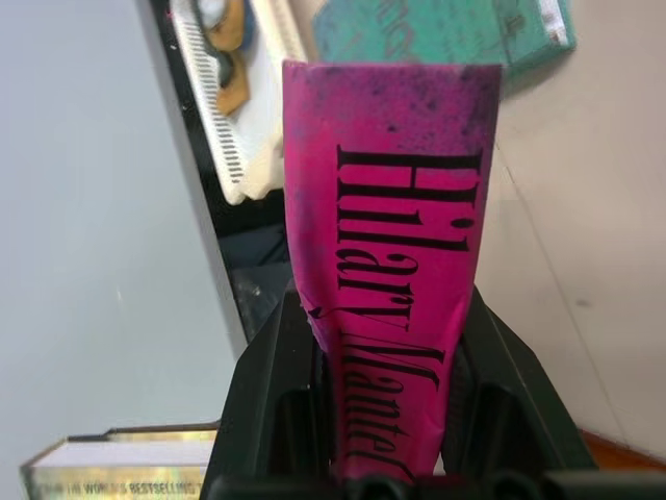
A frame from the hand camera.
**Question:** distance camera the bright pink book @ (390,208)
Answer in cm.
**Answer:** The bright pink book @ (390,208) sits 5.8cm from the camera.

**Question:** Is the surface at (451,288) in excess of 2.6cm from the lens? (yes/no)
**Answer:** yes

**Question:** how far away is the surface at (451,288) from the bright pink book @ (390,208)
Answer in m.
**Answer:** The actual distance between the bright pink book @ (390,208) and the surface at (451,288) is close to 0.015m.

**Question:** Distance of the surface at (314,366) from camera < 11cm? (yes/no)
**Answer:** yes

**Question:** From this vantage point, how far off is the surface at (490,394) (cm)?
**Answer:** From where the picture was taken, the surface at (490,394) is about 6.1cm away.

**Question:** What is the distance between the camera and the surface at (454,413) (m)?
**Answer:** The distance between the lens and the surface at (454,413) is 0.069m.

